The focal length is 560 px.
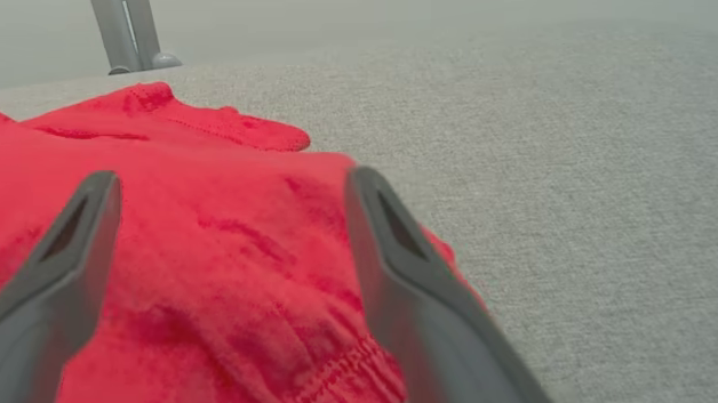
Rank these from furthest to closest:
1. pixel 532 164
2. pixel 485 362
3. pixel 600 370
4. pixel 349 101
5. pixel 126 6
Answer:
1. pixel 126 6
2. pixel 349 101
3. pixel 532 164
4. pixel 600 370
5. pixel 485 362

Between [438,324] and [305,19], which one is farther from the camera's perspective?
[305,19]

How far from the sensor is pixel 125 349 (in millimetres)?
138

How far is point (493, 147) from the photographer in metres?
0.31

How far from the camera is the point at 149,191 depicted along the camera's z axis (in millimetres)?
154

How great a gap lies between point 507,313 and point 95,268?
0.18 m

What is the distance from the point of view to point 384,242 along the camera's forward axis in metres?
0.09

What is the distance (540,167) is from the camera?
301 mm

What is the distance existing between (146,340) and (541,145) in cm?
23.5

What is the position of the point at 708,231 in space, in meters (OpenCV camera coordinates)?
(0.139, 0.011, 0.272)

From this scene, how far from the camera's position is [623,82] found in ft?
1.22

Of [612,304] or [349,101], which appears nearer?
[612,304]

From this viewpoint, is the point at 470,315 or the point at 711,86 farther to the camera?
the point at 711,86

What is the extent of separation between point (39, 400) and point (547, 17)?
794mm

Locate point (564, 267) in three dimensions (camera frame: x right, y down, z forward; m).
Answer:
(0.078, 0.025, 0.252)

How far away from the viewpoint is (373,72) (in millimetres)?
385

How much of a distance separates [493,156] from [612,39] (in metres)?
0.18

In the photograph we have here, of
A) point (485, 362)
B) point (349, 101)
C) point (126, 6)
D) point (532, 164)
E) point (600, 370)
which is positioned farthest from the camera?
point (126, 6)

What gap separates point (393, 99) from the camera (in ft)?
1.15

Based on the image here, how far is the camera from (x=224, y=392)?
5.64 inches

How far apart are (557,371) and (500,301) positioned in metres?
0.03

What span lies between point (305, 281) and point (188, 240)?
3.3 centimetres

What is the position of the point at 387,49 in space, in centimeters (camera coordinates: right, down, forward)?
(2.1, -11.0, 42.2)
